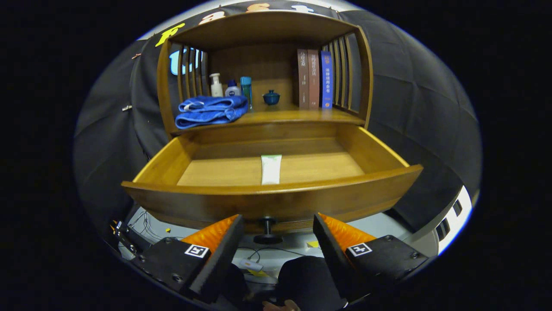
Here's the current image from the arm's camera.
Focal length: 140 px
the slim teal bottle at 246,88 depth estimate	44 centimetres
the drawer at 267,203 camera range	14 centimetres
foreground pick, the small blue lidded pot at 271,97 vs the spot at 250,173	The spot at 250,173
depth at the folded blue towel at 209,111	30 centimetres
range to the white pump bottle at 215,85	42 centimetres
